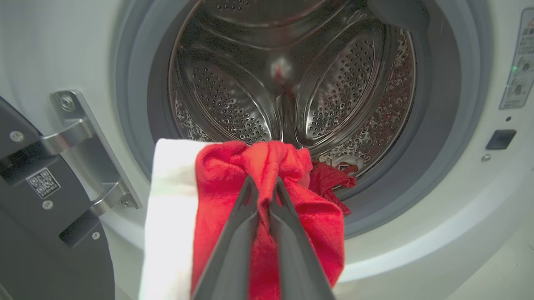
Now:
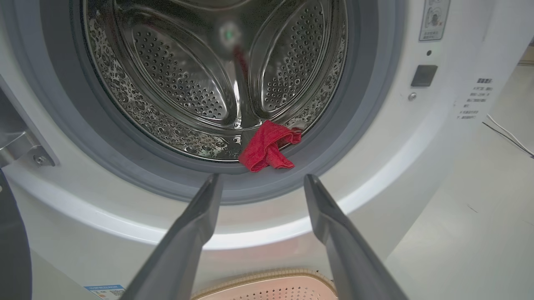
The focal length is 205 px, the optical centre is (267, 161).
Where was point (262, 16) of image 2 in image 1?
[312, 52]
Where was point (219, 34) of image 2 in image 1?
[270, 69]
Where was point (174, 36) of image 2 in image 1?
[228, 71]
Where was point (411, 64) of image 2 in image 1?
[489, 129]
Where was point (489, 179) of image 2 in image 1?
out of view
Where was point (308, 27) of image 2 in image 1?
[357, 60]
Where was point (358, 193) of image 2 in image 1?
[419, 245]
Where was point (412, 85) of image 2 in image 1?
[487, 147]
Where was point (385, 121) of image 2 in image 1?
[455, 179]
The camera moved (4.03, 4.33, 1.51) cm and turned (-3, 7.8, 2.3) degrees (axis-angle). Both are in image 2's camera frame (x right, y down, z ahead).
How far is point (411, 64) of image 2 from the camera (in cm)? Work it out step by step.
Same point in image 1: (489, 129)
Lens distortion: too large to triangulate
Depth by eye: about 18.2 cm
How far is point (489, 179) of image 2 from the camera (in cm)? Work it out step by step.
Same point in image 1: out of view, so can't triangulate
Depth by eye: about 76.0 cm
